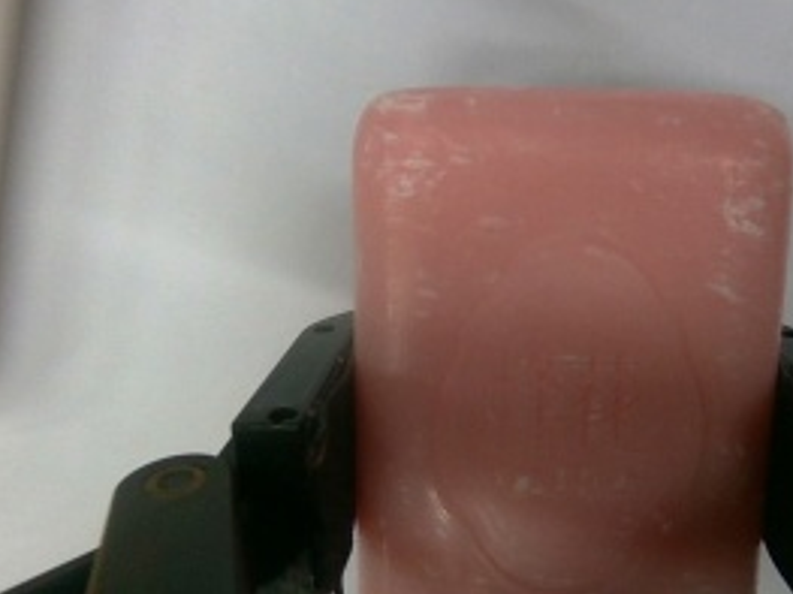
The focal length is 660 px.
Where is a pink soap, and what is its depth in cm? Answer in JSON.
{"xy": [568, 378], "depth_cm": 6.9}
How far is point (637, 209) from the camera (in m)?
0.07
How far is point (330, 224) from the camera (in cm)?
13.2
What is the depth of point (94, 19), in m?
0.13
